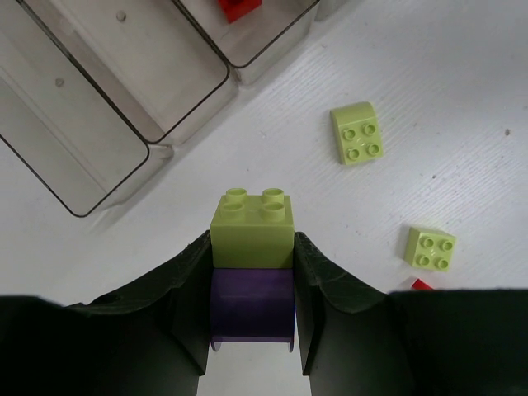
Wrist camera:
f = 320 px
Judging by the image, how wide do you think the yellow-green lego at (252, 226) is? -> 1.2 inches
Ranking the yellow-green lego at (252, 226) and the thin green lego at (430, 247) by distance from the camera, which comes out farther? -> The thin green lego
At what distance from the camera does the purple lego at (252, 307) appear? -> 4.7 inches
